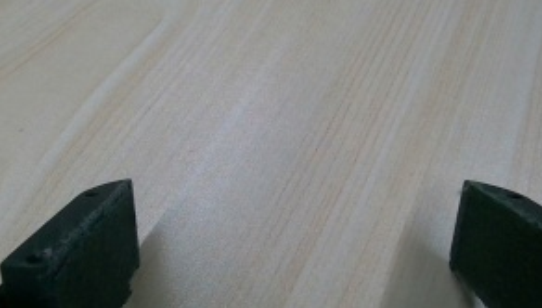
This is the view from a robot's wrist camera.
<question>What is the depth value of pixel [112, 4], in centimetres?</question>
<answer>About 15.2 cm.</answer>
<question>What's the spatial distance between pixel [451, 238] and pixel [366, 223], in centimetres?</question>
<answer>About 2.3 cm.</answer>
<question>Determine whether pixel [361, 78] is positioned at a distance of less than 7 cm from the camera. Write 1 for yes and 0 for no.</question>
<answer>0</answer>
